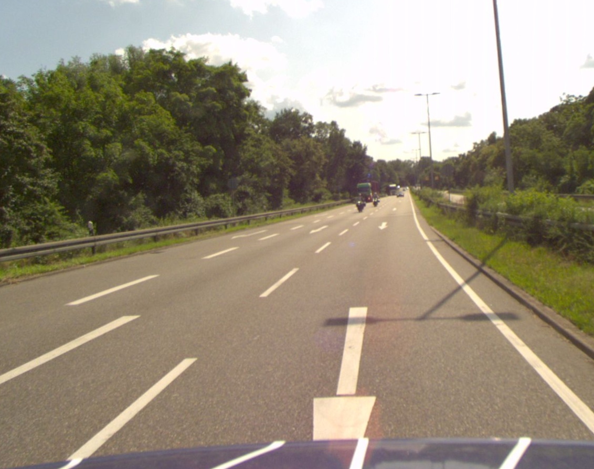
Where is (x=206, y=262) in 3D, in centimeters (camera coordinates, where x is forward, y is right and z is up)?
(1458, -249, -76)

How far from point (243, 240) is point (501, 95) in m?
13.1

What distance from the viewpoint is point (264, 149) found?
45113 millimetres

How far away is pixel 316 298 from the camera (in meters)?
8.14

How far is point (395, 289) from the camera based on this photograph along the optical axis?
8.41 meters

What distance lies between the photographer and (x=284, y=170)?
52.4 meters

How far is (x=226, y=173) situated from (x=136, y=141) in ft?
47.6

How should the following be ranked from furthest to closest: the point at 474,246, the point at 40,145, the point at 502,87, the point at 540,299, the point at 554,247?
the point at 40,145 → the point at 502,87 → the point at 474,246 → the point at 554,247 → the point at 540,299

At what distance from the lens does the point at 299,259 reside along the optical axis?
1340cm

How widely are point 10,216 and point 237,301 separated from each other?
13.1 metres

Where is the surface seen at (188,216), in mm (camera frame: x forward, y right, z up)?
(32032, -6670, 1232)

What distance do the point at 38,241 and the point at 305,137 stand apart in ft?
158

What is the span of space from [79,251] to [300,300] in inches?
396

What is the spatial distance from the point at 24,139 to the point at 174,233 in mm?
6670

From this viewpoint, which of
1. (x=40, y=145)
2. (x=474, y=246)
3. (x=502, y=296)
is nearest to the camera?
(x=502, y=296)

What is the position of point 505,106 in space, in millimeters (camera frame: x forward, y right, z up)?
(12625, 5962, 3605)

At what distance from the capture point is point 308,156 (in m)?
61.8

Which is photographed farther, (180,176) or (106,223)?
(180,176)

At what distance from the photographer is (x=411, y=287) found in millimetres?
8420

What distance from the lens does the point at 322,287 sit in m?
9.09

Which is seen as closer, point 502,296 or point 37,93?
point 502,296

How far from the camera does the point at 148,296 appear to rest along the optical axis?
9604mm
